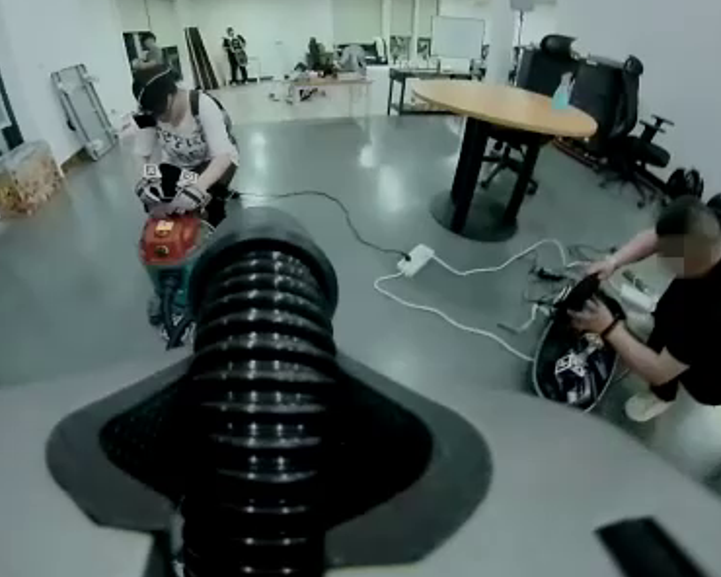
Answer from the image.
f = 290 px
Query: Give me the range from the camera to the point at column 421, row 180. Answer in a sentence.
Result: I'd estimate 7.5 feet.
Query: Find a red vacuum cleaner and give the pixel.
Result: column 168, row 236
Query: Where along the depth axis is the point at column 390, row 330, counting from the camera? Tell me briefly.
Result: Close to 4.3 feet.
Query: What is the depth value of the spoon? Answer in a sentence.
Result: This image doesn't seem to have a spoon in it.
